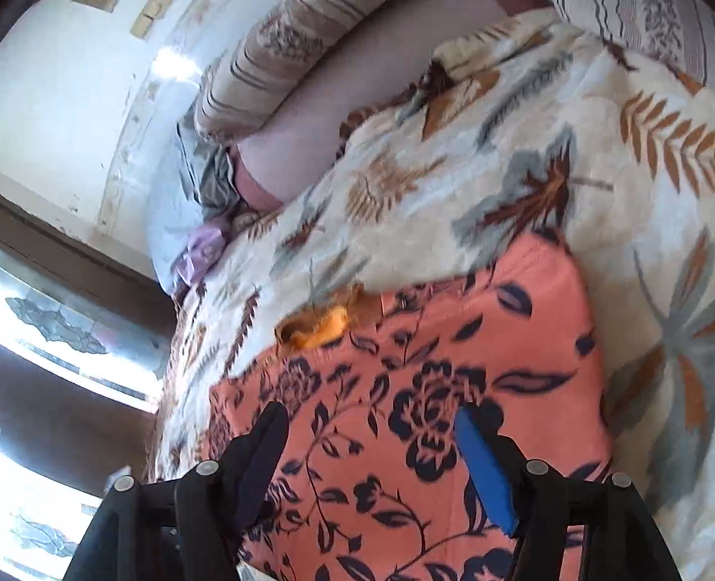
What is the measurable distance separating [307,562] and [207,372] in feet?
1.547

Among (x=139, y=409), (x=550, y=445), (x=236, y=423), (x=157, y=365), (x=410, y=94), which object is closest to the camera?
(x=550, y=445)

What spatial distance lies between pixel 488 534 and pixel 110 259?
1.575 m

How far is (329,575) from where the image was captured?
145 millimetres

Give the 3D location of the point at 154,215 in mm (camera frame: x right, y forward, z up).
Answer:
(-704, 891, 279)

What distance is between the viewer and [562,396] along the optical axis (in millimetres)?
121

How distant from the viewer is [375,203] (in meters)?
0.386

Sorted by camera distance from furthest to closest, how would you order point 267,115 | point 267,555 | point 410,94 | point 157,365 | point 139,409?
point 157,365 > point 139,409 > point 267,115 > point 410,94 > point 267,555

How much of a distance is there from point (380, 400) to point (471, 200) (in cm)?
19.8

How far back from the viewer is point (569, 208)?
188 millimetres

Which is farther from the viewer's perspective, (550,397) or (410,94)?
(410,94)

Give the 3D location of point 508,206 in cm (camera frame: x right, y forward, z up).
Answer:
(12.8, 23.7, 7.5)

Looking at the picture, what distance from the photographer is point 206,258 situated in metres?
0.720

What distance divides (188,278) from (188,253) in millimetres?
68

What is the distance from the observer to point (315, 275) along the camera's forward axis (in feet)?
1.334

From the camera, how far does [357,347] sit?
0.858 ft

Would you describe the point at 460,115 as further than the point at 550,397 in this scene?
Yes

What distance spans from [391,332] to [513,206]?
15.0 cm

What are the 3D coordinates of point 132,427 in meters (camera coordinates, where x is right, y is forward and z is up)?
(-0.899, 0.889, -0.505)

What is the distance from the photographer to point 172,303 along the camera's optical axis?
1.265 meters

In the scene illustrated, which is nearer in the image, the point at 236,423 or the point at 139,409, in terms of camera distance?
the point at 236,423

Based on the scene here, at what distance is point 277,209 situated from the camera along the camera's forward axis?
693mm

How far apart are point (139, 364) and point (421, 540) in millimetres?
1351
